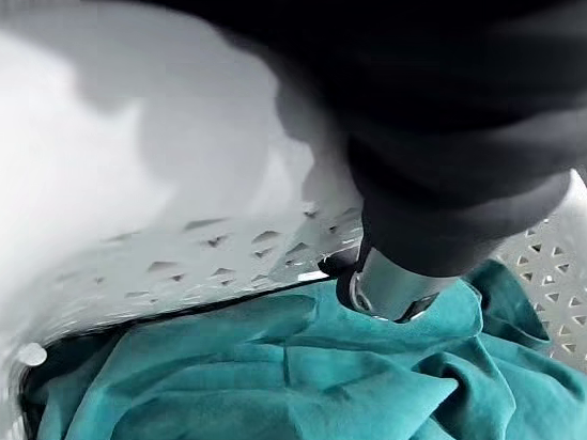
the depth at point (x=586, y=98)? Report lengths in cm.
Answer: That's 4 centimeters.
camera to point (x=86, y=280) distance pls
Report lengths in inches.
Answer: Maybe 3 inches.
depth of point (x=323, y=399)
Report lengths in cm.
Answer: Estimated at 11 centimeters.
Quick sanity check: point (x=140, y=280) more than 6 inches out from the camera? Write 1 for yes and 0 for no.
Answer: 0
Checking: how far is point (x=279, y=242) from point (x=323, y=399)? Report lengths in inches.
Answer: Best guess: 3 inches.
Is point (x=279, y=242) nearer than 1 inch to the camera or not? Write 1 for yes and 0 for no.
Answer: 0
